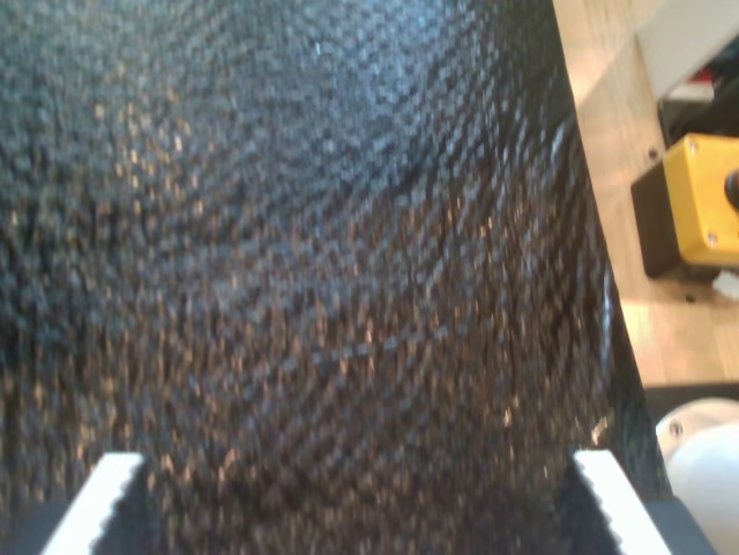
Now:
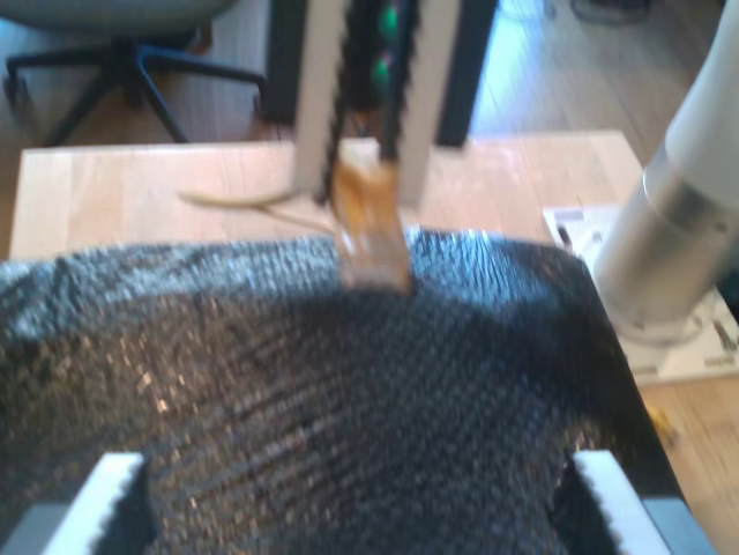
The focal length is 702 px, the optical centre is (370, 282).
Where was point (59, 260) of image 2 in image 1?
out of view
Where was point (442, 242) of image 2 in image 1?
out of view
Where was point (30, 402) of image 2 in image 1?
out of view
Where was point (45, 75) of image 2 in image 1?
out of view
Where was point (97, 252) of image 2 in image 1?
out of view
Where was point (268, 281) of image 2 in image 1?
out of view
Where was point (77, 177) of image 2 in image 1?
out of view
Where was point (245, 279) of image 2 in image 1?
out of view
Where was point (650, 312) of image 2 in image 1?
out of view
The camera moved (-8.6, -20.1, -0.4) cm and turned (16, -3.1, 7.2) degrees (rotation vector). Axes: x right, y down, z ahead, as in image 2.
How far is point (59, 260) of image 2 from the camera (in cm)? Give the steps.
Same point in image 1: out of view, so can't triangulate
Depth by eye ~ 47.6 cm
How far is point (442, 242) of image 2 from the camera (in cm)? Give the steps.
Same point in image 1: out of view, so can't triangulate
Depth by eye ~ 53.0 cm
